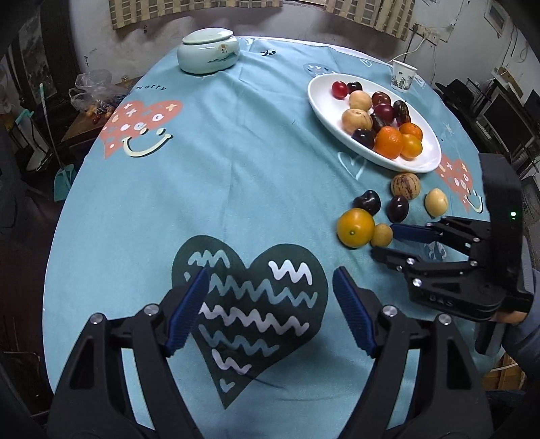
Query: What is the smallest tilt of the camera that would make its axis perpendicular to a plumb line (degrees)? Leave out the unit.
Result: 64
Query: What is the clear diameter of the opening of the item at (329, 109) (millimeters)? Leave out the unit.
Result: 244
